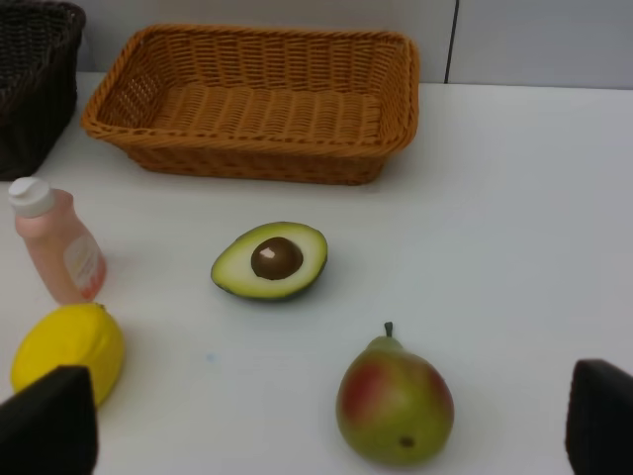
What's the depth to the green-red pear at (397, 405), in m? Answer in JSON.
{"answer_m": 0.347}
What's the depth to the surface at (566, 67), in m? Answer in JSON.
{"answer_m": 0.641}
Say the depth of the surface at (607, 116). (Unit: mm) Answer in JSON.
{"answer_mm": 621}
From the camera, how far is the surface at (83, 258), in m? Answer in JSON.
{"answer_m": 0.463}
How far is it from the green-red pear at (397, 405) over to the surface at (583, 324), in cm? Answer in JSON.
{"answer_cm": 18.5}
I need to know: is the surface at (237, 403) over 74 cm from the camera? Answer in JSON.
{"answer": false}
